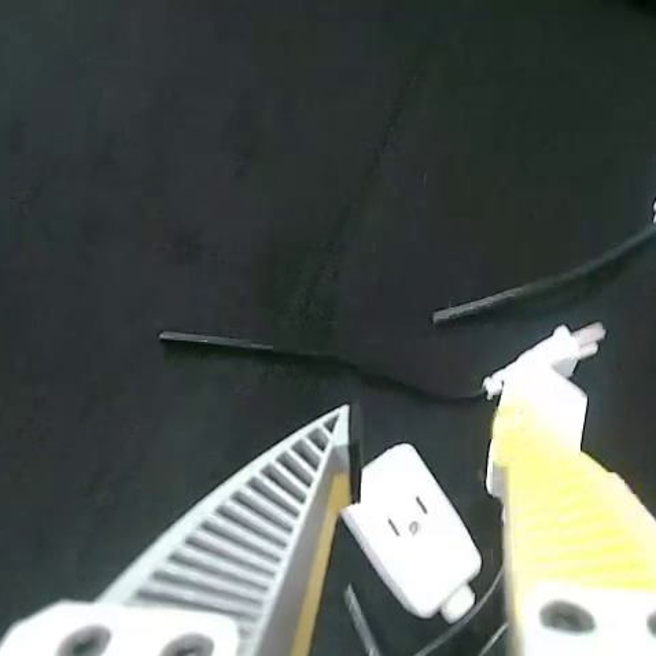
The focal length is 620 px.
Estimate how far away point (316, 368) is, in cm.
23.9
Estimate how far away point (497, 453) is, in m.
0.11
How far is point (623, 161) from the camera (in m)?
0.32
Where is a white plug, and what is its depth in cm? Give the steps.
Location: (402, 522)
Opposite edges: (367, 465), (463, 613)
Apparent span = sqrt((463 - 367)^2 + (613 - 465)^2) = 176 px
Real span ≈ 5.7 cm
Depth = focal length * real span / apparent span = 620 * 5.7 / 176 = 20.1 cm
